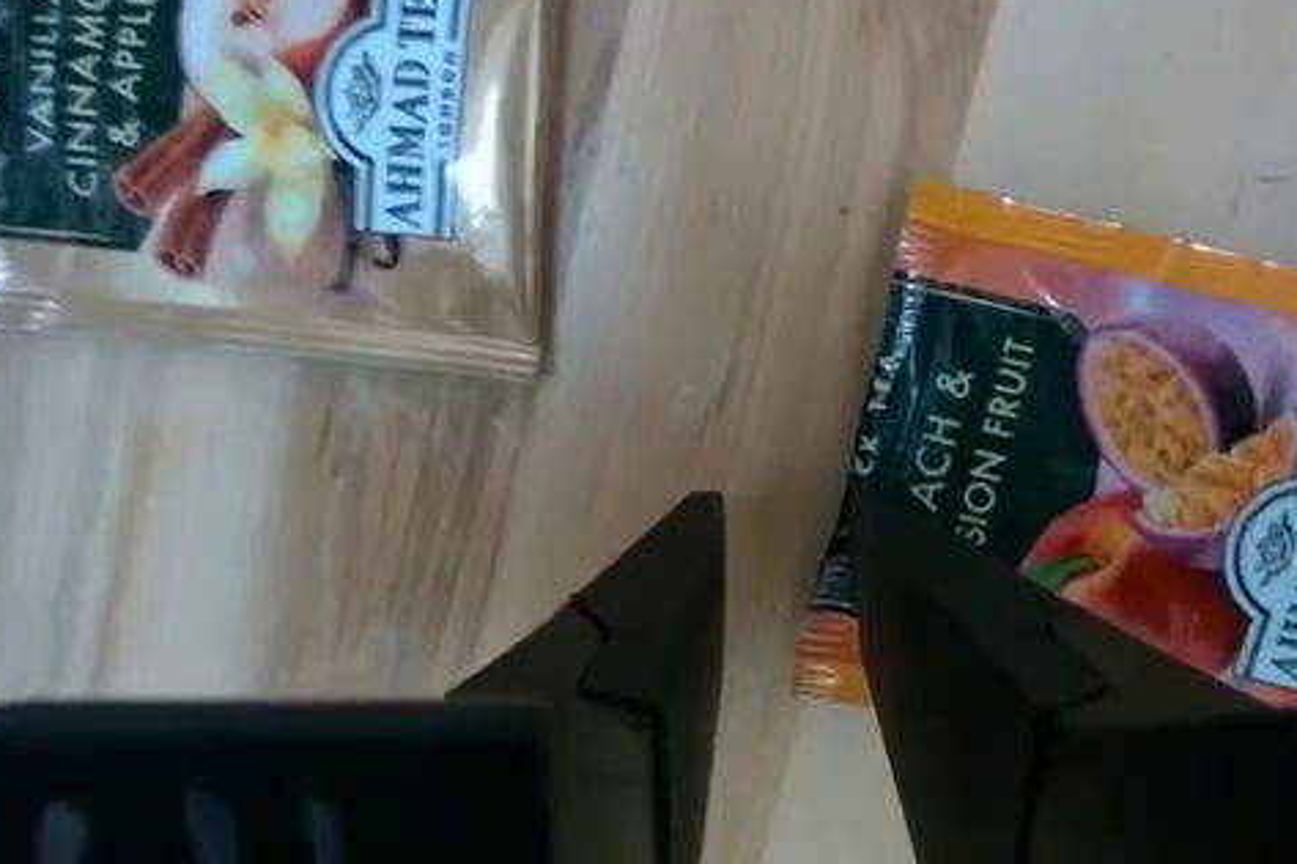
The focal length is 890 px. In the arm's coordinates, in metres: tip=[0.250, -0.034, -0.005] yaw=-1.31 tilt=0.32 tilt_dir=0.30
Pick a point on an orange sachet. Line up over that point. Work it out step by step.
Orange sachet: at (1202, 470)
Spot straight below the gripper: (792, 526)
Gap right in the picture ~ 0.048 m
Gap up in the picture ~ 0.008 m
Picture right, in the arm's axes = (cos(yaw), sin(yaw)) = (cos(-1.31), sin(-1.31)) = (0.258, -0.966)
Picture up, in the arm's axes = (-sin(yaw), cos(yaw)) = (0.966, 0.258)
Move = gap right * picture right + gap up * picture up = 0.048 * (0.258, -0.966) + 0.008 * (0.966, 0.258) = (0.020, -0.044) m
Target = tip + move = (0.250, -0.034) + (0.020, -0.044) = (0.270, -0.078) m
Length of the move = sqrt(0.020**2 + (-0.044)**2) = 0.048 m
Lined up already (within 0.02 m)? 0.048 >= 0.02, so no
